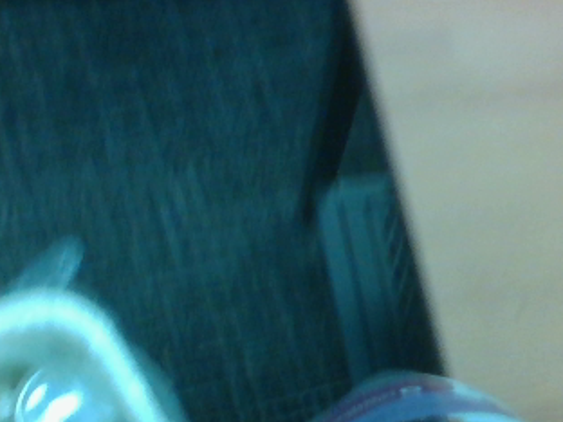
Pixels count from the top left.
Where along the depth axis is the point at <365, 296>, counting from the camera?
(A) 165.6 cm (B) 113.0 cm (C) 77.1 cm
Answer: C
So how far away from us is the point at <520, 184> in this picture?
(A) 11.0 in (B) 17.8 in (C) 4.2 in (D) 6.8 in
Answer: B
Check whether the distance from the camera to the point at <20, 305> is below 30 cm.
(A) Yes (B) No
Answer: B
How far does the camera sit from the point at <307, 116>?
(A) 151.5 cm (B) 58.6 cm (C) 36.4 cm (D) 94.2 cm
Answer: D
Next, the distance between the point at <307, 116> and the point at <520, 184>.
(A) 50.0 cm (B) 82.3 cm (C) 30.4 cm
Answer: A
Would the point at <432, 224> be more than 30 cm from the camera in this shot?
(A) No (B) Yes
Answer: B
